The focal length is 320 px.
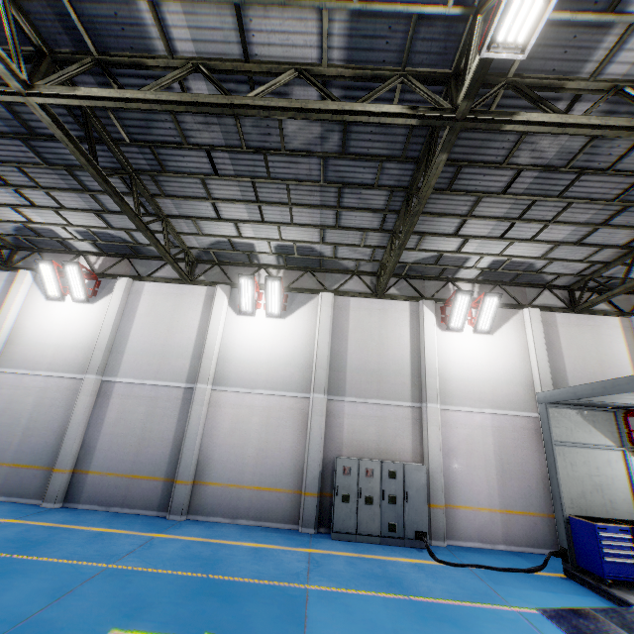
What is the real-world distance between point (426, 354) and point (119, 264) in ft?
41.7

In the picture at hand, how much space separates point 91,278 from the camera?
12758 millimetres

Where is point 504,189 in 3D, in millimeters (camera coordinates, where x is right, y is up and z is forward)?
(4844, 3285, 8180)

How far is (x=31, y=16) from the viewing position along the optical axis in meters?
5.48

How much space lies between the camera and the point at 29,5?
5340 millimetres

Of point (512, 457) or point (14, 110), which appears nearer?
point (14, 110)

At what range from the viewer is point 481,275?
40.9ft

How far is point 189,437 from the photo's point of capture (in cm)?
1052

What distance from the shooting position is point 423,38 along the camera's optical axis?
209 inches

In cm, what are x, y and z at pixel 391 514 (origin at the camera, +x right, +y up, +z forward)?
(221, -584, 938)

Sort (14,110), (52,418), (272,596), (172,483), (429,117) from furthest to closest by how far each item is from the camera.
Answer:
(52,418), (172,483), (14,110), (272,596), (429,117)

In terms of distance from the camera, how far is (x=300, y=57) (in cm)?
575

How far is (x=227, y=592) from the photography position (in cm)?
576

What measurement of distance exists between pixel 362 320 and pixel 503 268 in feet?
18.4

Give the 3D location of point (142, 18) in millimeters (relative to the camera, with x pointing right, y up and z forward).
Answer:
(-2967, 5068, 5379)

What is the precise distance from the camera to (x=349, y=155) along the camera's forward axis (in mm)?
7578

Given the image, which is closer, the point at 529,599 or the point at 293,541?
the point at 529,599

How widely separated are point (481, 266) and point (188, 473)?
12.5m

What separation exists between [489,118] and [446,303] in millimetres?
7792

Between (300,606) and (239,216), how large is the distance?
9786mm

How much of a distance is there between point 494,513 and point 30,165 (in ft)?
56.0

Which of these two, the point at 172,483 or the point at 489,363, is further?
the point at 489,363

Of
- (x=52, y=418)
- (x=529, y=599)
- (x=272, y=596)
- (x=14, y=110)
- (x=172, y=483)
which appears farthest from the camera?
(x=52, y=418)
